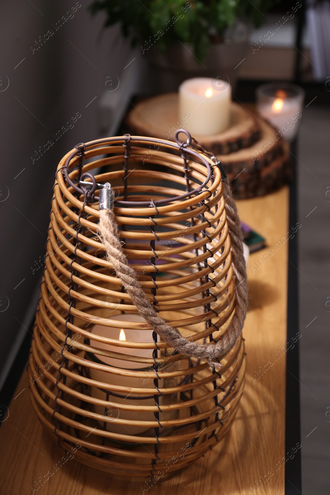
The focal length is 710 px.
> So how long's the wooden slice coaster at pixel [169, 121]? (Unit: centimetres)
~19.6 centimetres
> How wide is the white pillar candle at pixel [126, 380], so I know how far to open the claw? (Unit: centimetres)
~7.6 centimetres
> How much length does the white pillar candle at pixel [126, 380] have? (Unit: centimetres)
~11.0 centimetres
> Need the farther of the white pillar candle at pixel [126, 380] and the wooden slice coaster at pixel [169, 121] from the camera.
The wooden slice coaster
